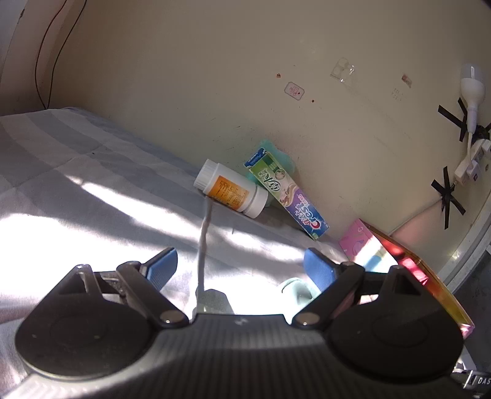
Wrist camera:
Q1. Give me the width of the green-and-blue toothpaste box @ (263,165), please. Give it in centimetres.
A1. 3.8

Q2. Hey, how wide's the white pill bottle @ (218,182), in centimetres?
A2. 4.8

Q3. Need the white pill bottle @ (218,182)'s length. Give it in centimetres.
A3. 10.4

